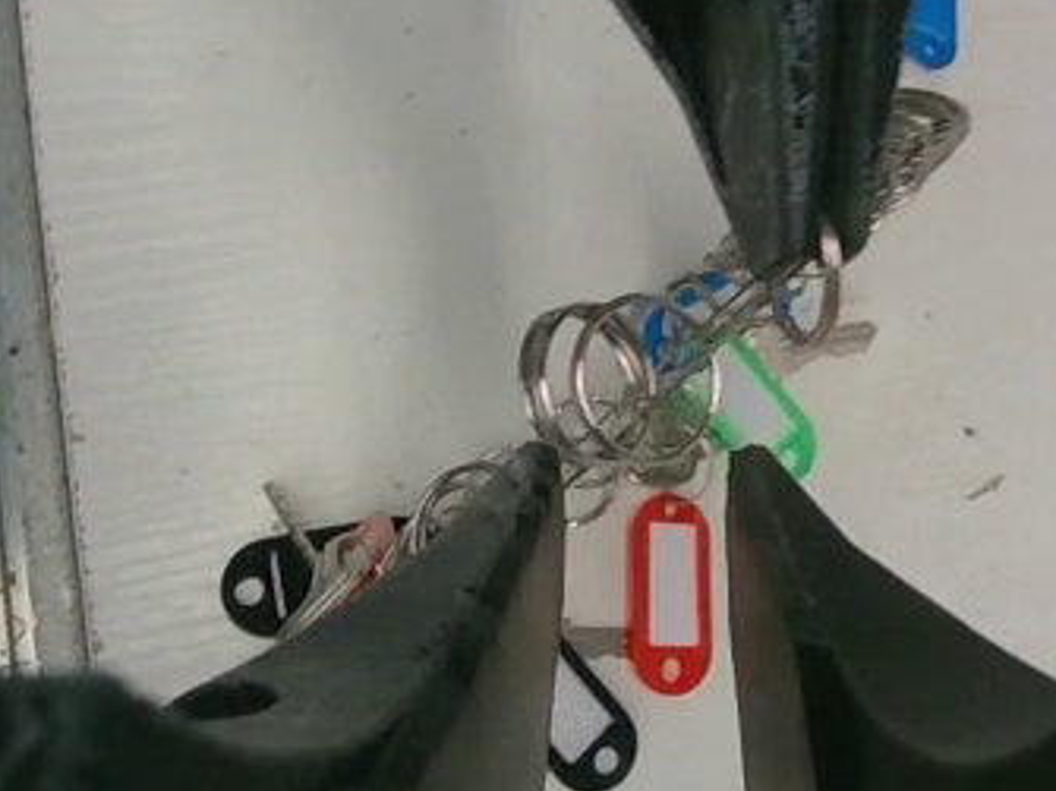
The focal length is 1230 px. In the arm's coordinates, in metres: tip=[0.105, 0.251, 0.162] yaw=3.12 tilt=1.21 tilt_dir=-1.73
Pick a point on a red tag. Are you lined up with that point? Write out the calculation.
Red tag: pixel (669, 631)
Spot straight below the gripper: (425, 582)
Gap right in the picture: about 0.060 m
Gap up in the picture: about -0.010 m
Picture right, in the arm's axes = (cos(yaw), sin(yaw)) = (cos(3.12), sin(3.12)) = (-1.000, 0.022)
Picture up, in the arm's axes = (-sin(yaw), cos(yaw)) = (-0.022, -1.000)
Move = gap right * picture right + gap up * picture up = 0.060 * (-1.000, 0.022) + (-0.010) * (-0.022, -1.000) = (-0.060, 0.011) m
Target = tip + move = (0.105, 0.251) + (-0.060, 0.011) = (0.045, 0.262) m
Length of the move = sqrt((-0.060)^2 + 0.011^2) = 0.061 m
Lined up (within 0.02 m)? 0.061 >= 0.02, so no
